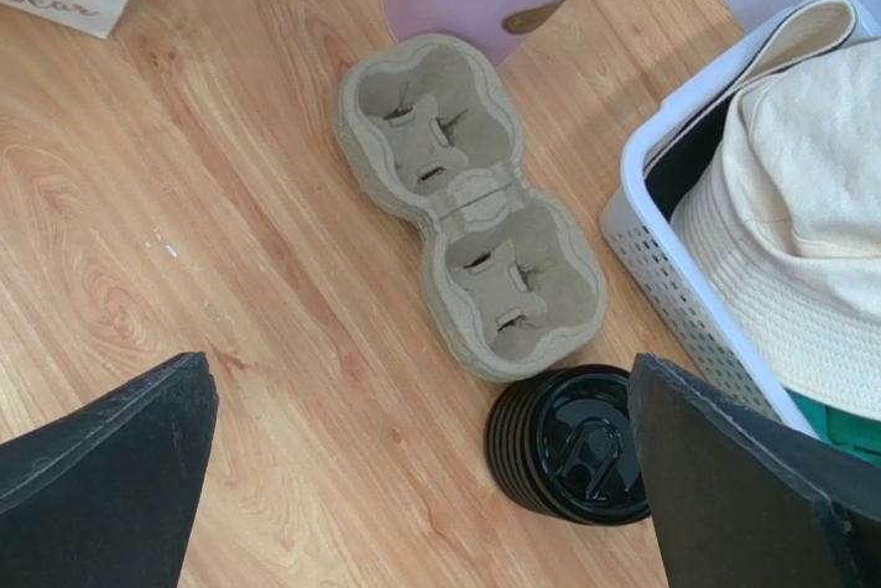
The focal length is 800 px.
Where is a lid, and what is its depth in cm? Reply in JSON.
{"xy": [582, 441], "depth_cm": 45.2}
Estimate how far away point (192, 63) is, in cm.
50.4
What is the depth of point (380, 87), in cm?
49.0
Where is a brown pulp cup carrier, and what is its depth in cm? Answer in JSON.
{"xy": [428, 119], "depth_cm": 52.5}
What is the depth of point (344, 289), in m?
0.51
